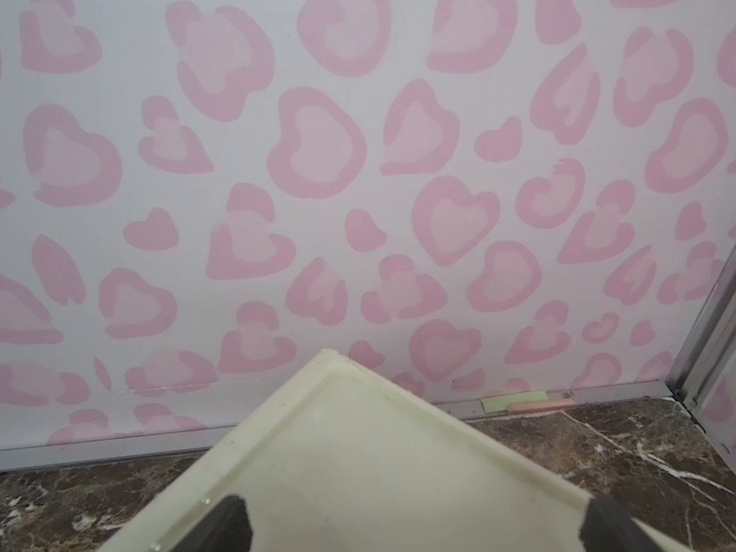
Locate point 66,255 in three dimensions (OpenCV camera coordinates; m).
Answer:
(-0.220, -0.013, 0.335)

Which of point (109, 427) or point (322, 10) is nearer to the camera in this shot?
point (322, 10)

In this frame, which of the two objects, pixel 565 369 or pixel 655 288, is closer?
pixel 655 288

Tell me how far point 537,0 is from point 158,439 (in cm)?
45.1

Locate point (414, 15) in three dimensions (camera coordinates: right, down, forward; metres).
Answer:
(0.032, -0.155, 0.268)

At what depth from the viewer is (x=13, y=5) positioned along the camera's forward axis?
0.856 ft

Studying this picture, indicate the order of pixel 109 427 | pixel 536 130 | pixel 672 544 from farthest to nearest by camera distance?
pixel 109 427 → pixel 536 130 → pixel 672 544

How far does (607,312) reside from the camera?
1.307 feet

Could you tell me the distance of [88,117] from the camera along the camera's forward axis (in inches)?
11.42

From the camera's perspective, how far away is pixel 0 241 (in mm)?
326

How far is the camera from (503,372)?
1.403ft

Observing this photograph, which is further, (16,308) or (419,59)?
(16,308)

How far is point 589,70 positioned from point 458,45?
10.0 cm

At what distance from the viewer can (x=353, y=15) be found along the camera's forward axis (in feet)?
0.877

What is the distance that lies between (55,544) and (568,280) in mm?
461

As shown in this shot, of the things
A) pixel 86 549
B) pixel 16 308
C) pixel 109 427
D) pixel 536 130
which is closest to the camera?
pixel 536 130

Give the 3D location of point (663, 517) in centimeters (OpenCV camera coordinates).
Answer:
(24.7, 18.7, 31.5)

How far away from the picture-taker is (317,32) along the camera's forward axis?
271mm

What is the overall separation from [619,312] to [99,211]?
46.1 cm

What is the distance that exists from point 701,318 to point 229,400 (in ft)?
1.616

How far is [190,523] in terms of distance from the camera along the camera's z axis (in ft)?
0.461

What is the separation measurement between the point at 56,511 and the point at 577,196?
1.581 feet

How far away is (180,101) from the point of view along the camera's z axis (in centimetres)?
28.7
